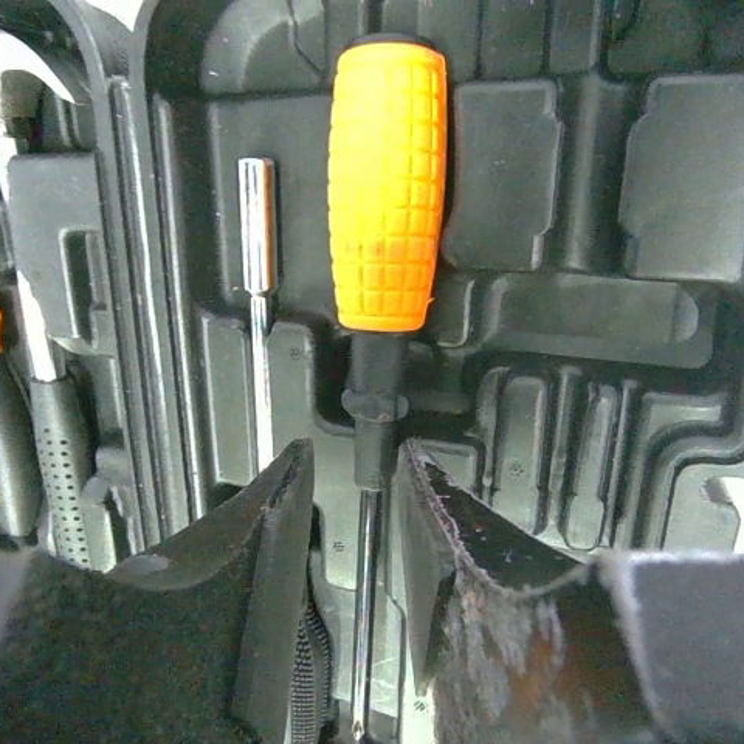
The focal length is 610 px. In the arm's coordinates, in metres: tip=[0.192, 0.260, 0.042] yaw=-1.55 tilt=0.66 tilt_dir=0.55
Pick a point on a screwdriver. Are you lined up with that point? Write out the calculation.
Screwdriver: at (388, 143)
Spot straight below the gripper: (369, 439)
Gap right in the picture ≈ 0.006 m
Gap up in the picture ≈ 0.071 m
Picture right, in the arm's axes = (cos(yaw), sin(yaw)) = (cos(-1.55), sin(-1.55)) = (0.021, -1.000)
Picture up, in the arm's axes = (-sin(yaw), cos(yaw)) = (1.000, 0.021)
Move = gap right · picture right + gap up · picture up = 0.006 · (0.021, -1.000) + 0.071 · (1.000, 0.021) = (0.071, -0.005) m
New position = tip + move = (0.192, 0.260) + (0.071, -0.005) = (0.263, 0.255) m
Length of the move = √(0.071² + (-0.005)²) = 0.071 m
Lined up (within 0.02 m)? 0.071 ≥ 0.02, so no
